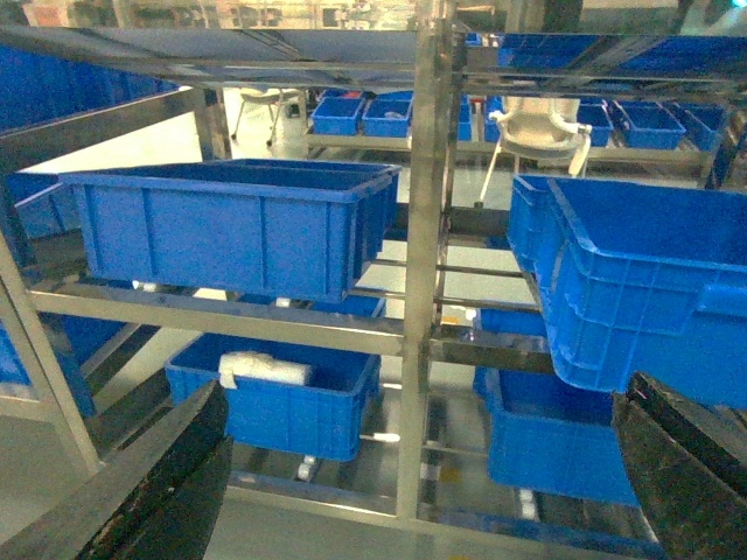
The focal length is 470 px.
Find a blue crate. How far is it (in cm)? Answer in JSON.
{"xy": [265, 232], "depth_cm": 69.4}
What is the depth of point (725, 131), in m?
1.080
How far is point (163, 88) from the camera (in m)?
1.223
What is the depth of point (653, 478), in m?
0.088
